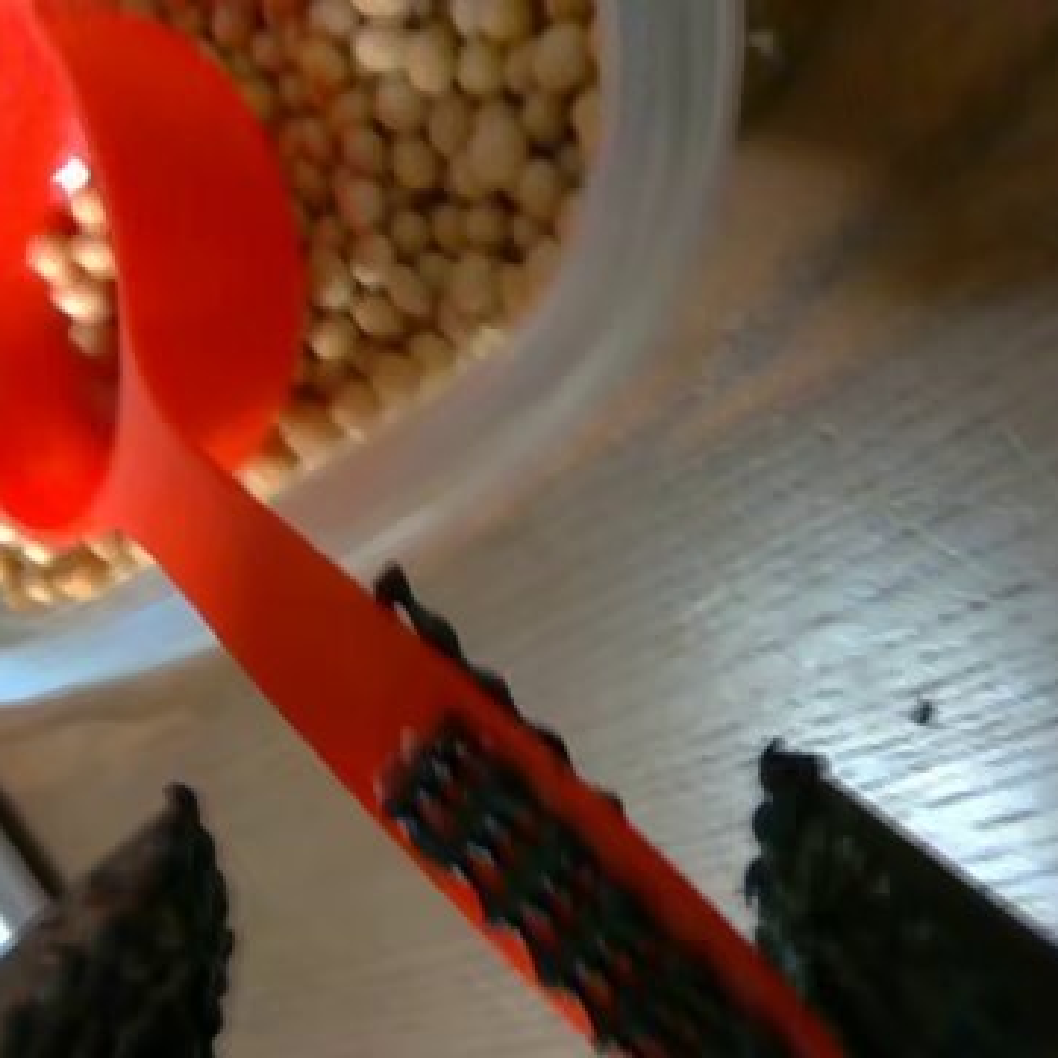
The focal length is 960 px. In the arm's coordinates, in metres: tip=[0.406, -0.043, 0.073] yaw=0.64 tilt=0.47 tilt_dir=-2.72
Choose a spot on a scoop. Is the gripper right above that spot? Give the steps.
Scoop: at (72, 454)
Going straight down, the gripper lands at: (678, 579)
Error right in the picture ~ -0.068 m
Error up in the picture ~ 0.031 m
Picture right, in the arm's axes = (cos(yaw), sin(yaw)) = (cos(0.64), sin(0.64)) = (0.802, 0.597)
Picture up, in the arm's axes = (-sin(yaw), cos(yaw)) = (-0.597, 0.802)
Move = error right * picture right + error up * picture up = -0.068 * (0.802, 0.597) + 0.031 * (-0.597, 0.802) = (-0.073, -0.016) m
New position = tip + move = (0.406, -0.043) + (-0.073, -0.016) = (0.333, -0.059) m
Length of the move = sqrt((-0.073)**2 + (-0.016)**2) = 0.075 m
Lined up (within 0.02 m)? 0.075 >= 0.02, so no
